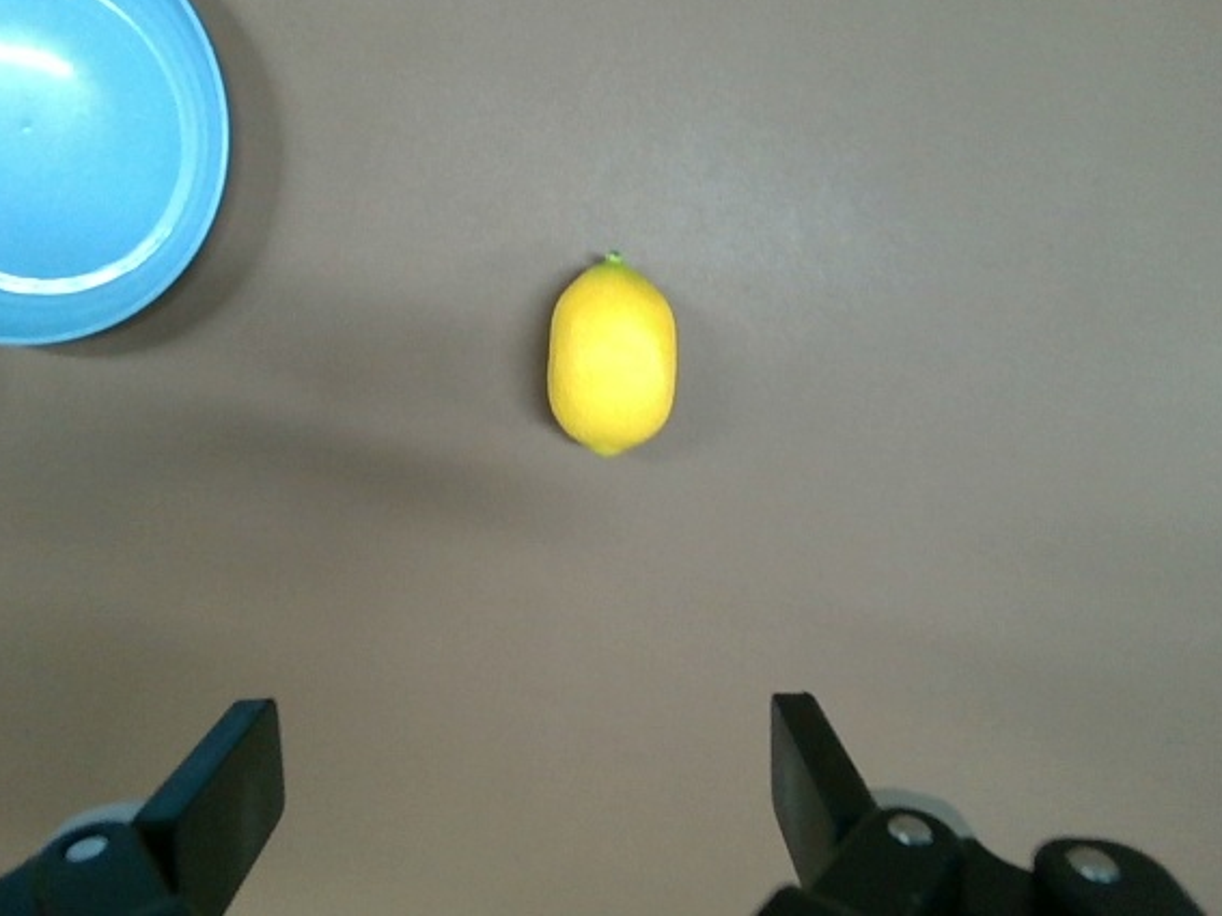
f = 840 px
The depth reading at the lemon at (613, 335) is 14.2 in.
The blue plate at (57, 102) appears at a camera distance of 15.0 in.
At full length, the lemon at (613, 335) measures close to 3.7 in.
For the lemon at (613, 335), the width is 2.2 in.
